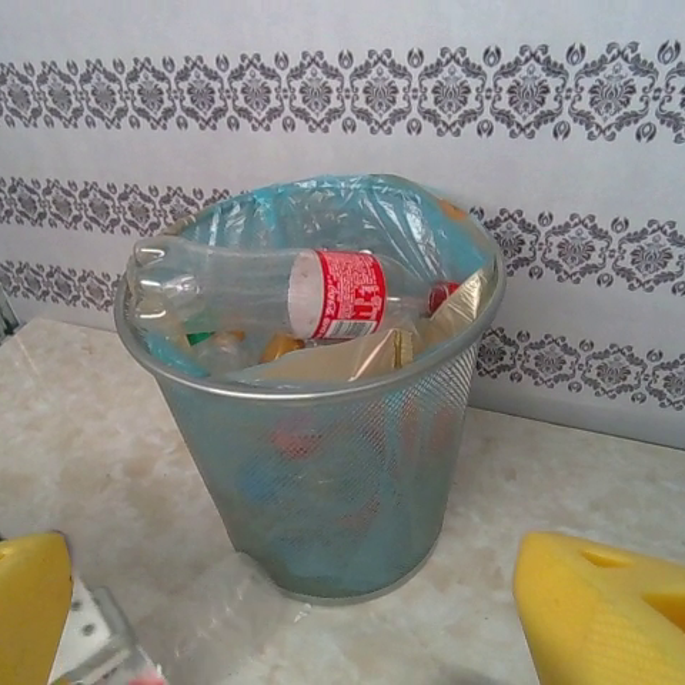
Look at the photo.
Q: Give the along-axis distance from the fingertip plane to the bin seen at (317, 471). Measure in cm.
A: 21.3 cm
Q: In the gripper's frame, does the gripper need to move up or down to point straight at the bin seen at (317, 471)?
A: down
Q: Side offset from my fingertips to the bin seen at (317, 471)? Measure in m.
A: right: 0.018 m
